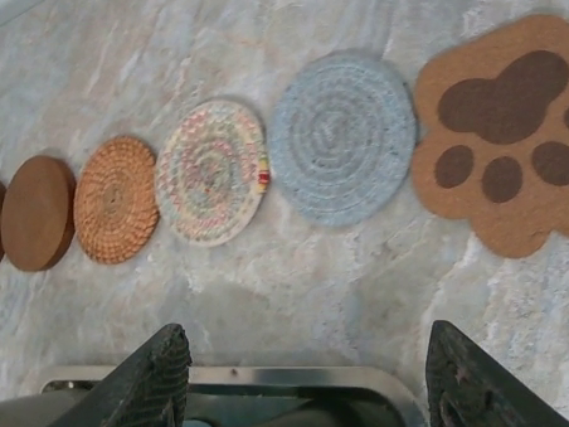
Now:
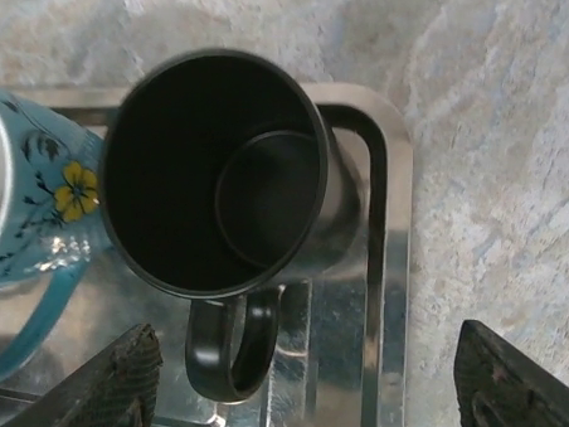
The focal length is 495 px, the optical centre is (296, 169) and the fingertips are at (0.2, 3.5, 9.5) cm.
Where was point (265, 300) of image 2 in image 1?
out of view
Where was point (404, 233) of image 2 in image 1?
out of view
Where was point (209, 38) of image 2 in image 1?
[254, 313]
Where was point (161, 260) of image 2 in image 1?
out of view
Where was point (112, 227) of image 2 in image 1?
out of view
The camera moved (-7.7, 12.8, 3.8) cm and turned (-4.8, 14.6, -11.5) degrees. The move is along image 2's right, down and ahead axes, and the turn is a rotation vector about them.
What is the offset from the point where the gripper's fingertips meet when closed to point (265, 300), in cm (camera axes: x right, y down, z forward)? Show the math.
Same point in image 1: out of view, so can't triangulate
Depth by eye ≈ 21.6 cm
Right of the camera = (x - centre x) · depth / focal length = (265 - 296) · 21.6 / 495 = -1.4 cm
Down from the camera = (y - centre y) · depth / focal length = (300 - 169) · 21.6 / 495 = 5.7 cm
Offset = (right, down, depth) - fingertips = (-1.4, 5.7, 21.6) - (0.2, 3.5, 9.5) = (-1.6, 2.2, 12.1) cm
Between the fingers? no
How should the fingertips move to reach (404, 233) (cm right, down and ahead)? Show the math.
Same point in image 1: out of view, so can't triangulate
Depth by eye ≈ 22.7 cm
Right of the camera = (x - centre x) · depth / focal length = (404 - 296) · 22.7 / 495 = 5.0 cm
Down from the camera = (y - centre y) · depth / focal length = (233 - 169) · 22.7 / 495 = 2.9 cm
Offset = (right, down, depth) - fingertips = (5.0, 2.9, 22.7) - (0.2, 3.5, 9.5) = (4.8, -0.6, 13.2) cm
Between the fingers? no
